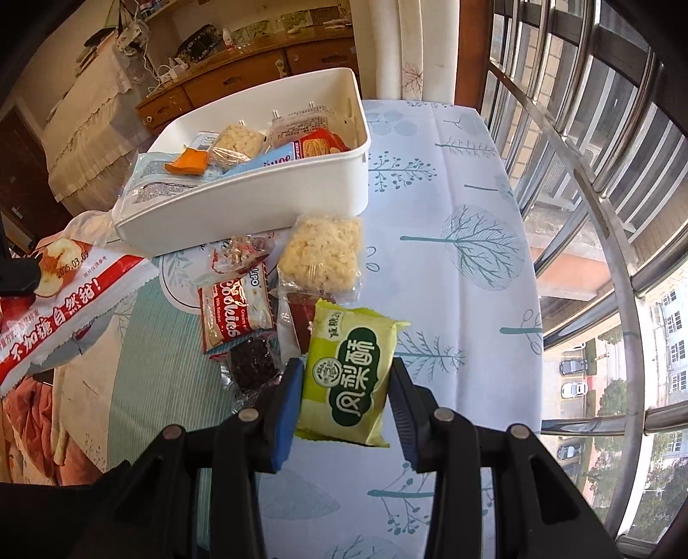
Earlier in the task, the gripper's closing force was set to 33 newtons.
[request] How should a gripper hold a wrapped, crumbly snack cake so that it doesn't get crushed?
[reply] Gently, with light pressure
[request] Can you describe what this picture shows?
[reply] A two-jawed gripper is at a green snack packet on a cloth-covered table by a barred window, with other wrapped snacks and a white bin nearby.
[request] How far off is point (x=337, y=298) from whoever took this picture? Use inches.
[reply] Looks like 8.0 inches.
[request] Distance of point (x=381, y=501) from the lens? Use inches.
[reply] Somewhere near 6.2 inches.
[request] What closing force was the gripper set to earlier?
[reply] The gripper's closing force was set to 33 newtons.
